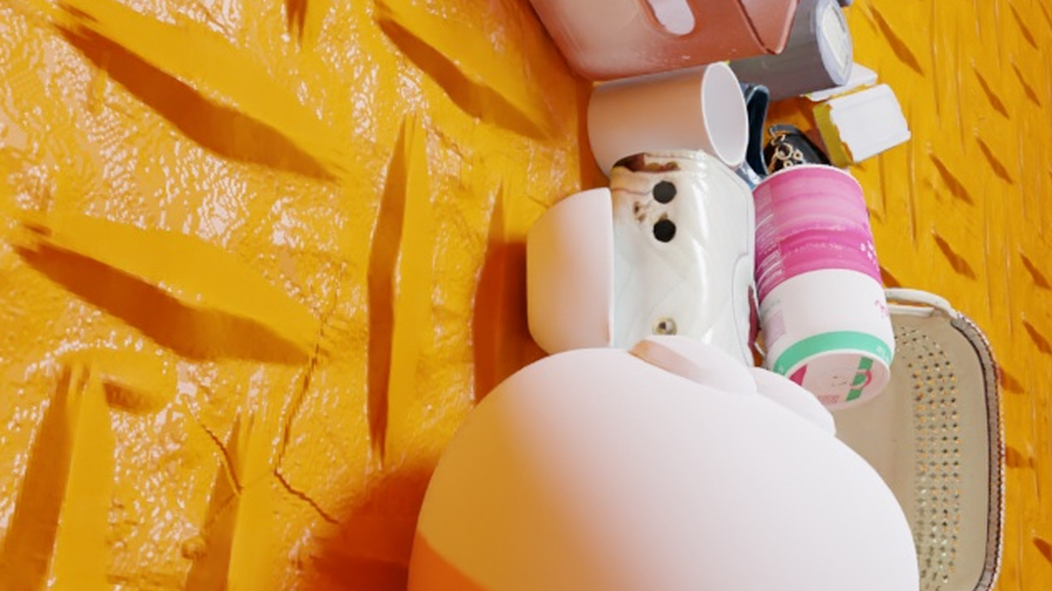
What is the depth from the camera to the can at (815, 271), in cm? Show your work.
Edge pixels: (804, 164), (841, 409)
Actual size parallel to the image plane ≈ 17.5 cm
Size in the image = sqrt((841 - 804)^2 + (409 - 164)^2) = 248 px
Focal length ≈ 1520 px
Depth = focal length * actual size / size in the image = 1520 * 17.5 / 248 = 107.3 cm
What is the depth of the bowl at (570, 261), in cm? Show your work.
Edge pixels: (572, 194), (571, 350)
Actual size parallel to the image plane ≈ 9.6 cm
Size in the image = sqrt((572 - 571)^2 + (350 - 194)^2) = 156 px
Depth = focal length * actual size / size in the image = 1520 * 9.6 / 156 = 93.5 cm
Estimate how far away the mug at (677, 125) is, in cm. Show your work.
Edge pixels: (586, 124), (747, 114)
Actual size parallel to the image plane ≈ 11.5 cm
Size in the image = sqrt((747 - 586)^2 + (124 - 114)^2) = 161 px
Depth = focal length * actual size / size in the image = 1520 * 11.5 / 161 = 108.6 cm
